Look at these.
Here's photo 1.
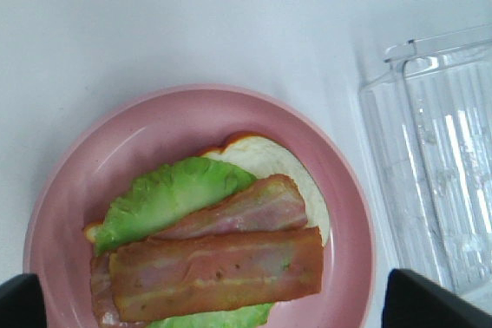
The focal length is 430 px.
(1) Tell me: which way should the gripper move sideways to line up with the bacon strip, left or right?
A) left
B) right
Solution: A
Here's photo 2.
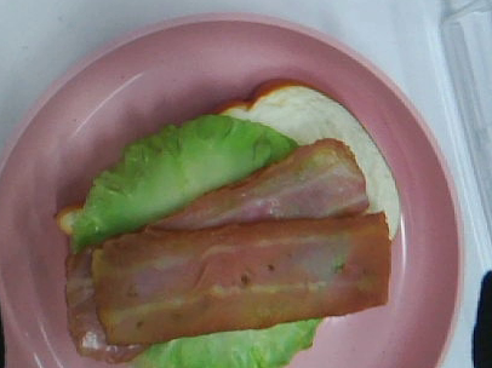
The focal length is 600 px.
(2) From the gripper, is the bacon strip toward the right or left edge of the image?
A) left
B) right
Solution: A
